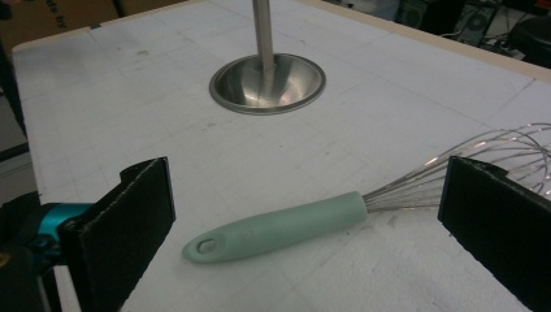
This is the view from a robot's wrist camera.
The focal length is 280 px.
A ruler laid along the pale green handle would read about 12.4 cm.
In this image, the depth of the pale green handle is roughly 18.4 cm.
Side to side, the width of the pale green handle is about 2.4 cm.
